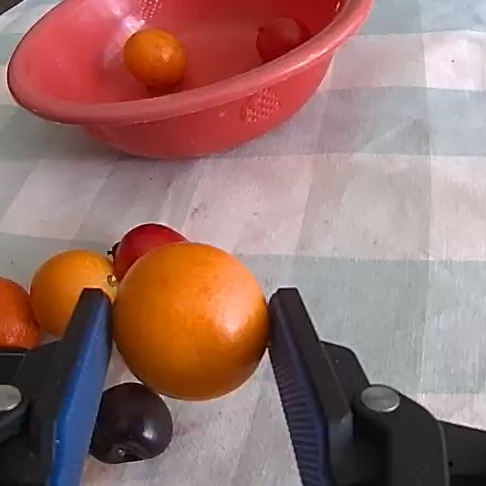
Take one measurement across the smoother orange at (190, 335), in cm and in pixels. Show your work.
Physical size ≈ 3.6 cm
Edge pixels: (190, 243), (190, 399)
Size in the image = 399 − 243 = 156 px
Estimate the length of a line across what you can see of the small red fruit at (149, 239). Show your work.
Physical size ≈ 2.6 cm
Edge pixels: (113, 261), (169, 227)
Size in the image = √((169 − 113)² + (261 − 227)²) = 66 px
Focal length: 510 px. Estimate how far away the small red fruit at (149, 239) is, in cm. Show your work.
Distance = focal length × physical size / size in the image = 510 × 2.6 / 66 = 20.1 cm
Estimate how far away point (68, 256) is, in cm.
19.2
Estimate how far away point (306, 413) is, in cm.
8.3
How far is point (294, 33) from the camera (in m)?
0.269
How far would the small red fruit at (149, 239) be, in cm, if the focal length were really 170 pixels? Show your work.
Distance = focal length × physical size / size in the image = 170 × 2.6 / 66 = 6.7 cm
